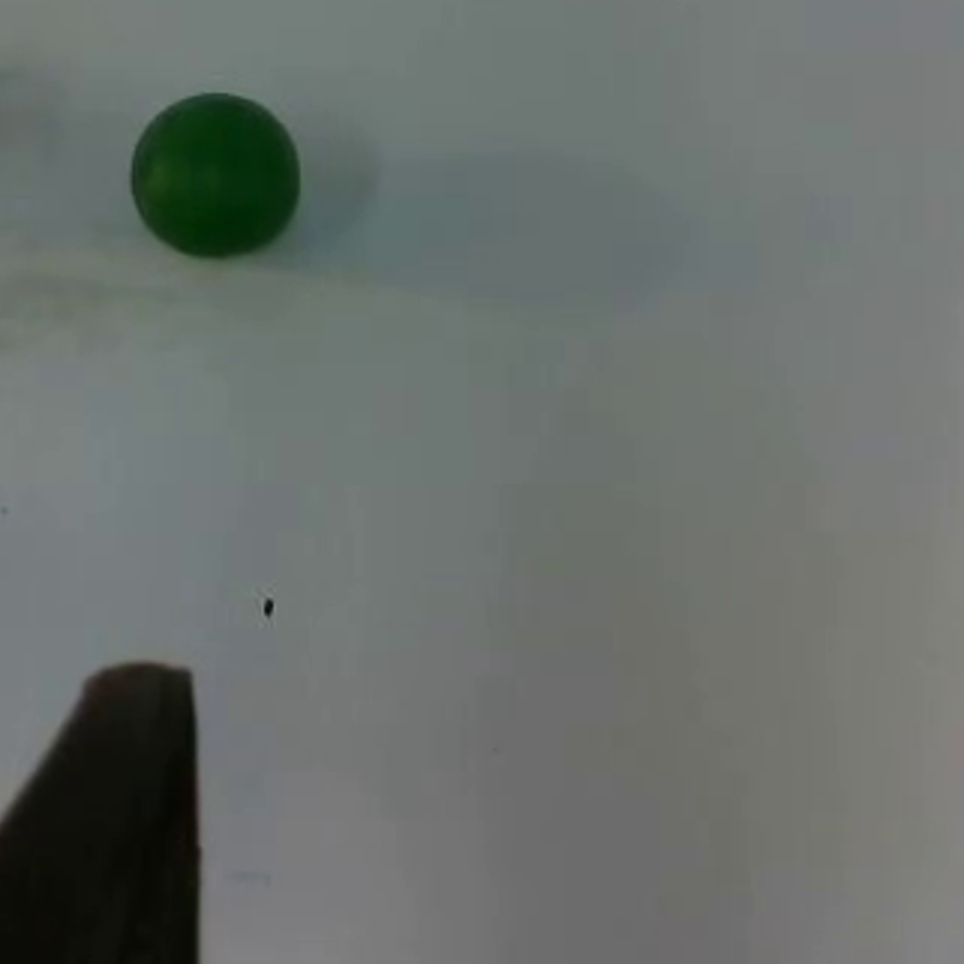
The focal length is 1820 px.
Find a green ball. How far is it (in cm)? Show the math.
Position in the image: (211, 169)
Endpoints: (133, 175), (298, 175)
Apparent span = 298 - 133 = 165 px
True span ≈ 4.3 cm
Distance from the camera = focal length × true span / apparent span = 1820 × 4.3 / 165 = 47.4 cm
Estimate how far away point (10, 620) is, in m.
0.455
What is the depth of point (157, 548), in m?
0.461
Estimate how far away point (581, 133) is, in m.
0.507
